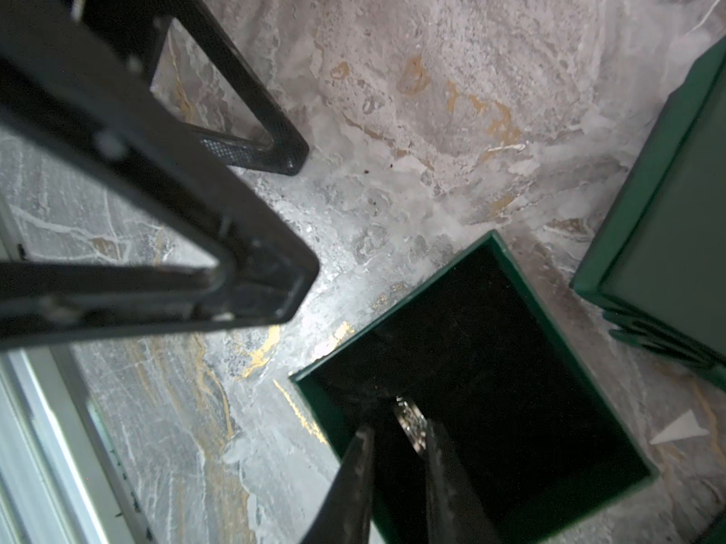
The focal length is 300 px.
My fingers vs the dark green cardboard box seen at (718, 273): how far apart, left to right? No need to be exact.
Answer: It comes to 3 inches to the right.
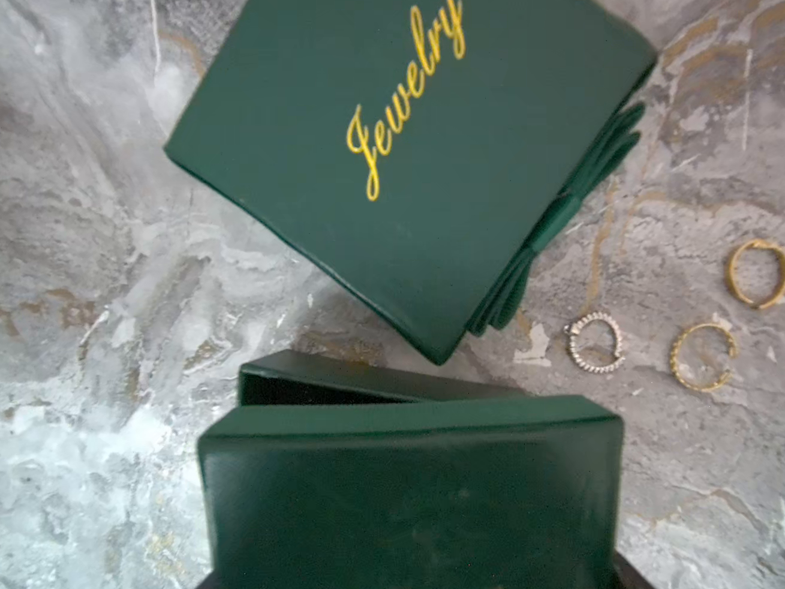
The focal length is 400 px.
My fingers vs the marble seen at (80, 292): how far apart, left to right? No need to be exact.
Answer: It comes to 5 inches to the left.
